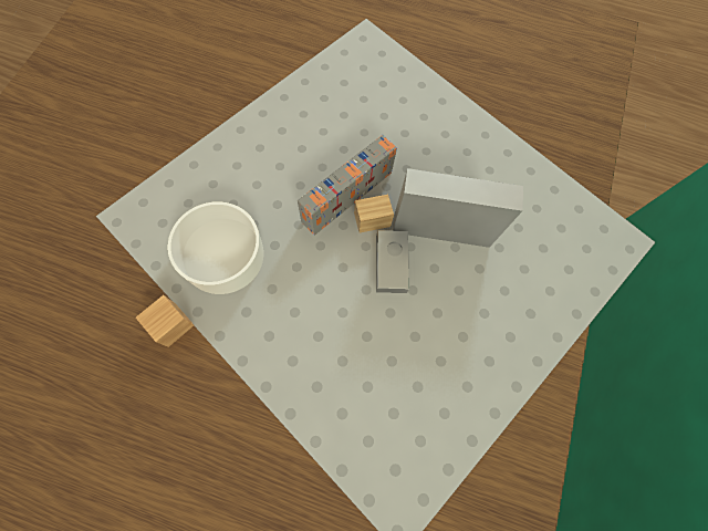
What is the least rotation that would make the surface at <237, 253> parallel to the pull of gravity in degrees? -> 90
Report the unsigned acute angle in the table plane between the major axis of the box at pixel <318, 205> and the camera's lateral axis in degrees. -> 43
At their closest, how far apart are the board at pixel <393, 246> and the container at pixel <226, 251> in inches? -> 5
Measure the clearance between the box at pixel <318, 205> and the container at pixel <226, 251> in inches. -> 2
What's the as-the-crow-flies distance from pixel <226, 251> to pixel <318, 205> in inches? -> 5
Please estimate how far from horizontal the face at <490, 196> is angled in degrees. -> 0
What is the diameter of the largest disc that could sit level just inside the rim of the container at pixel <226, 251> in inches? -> 3
